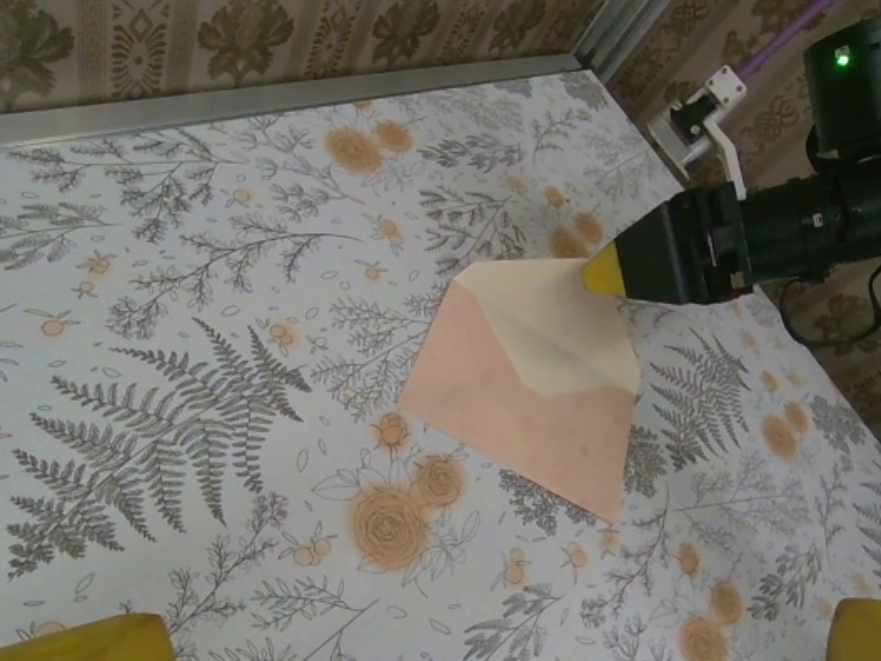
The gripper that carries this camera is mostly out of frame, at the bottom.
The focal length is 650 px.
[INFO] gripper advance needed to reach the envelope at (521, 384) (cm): 32.5
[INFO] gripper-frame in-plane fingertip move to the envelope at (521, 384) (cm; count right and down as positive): [2.3, 10.7]
